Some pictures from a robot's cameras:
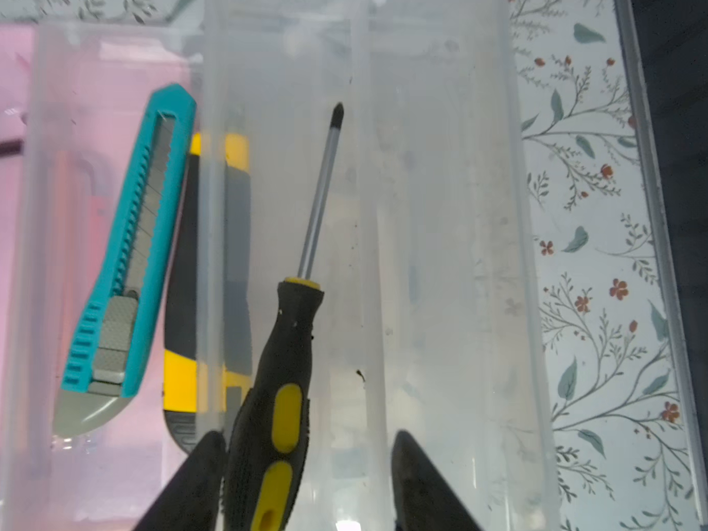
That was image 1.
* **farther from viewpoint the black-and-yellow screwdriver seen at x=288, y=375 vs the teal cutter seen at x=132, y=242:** the teal cutter
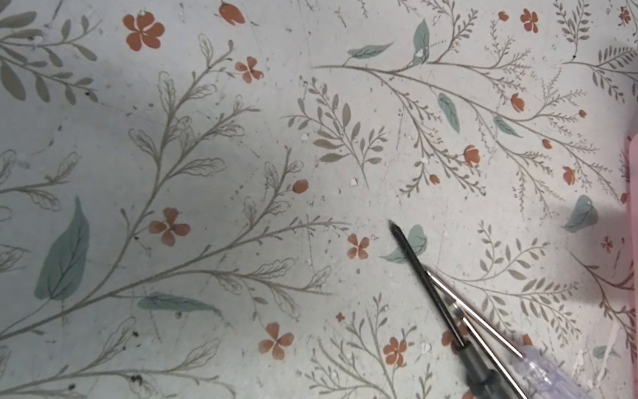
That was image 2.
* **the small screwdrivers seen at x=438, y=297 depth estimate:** 0.20 metres
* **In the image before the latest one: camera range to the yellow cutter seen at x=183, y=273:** 0.15 metres
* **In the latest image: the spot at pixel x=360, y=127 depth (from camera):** 0.21 metres
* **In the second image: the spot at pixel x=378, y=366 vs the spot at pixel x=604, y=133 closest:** the spot at pixel x=378, y=366
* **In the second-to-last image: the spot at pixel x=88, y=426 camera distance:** 0.14 metres
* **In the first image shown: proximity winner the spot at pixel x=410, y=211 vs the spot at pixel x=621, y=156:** the spot at pixel x=410, y=211
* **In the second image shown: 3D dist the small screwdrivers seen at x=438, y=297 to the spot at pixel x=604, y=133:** 0.18 metres
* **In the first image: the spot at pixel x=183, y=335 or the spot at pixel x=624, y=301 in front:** the spot at pixel x=183, y=335
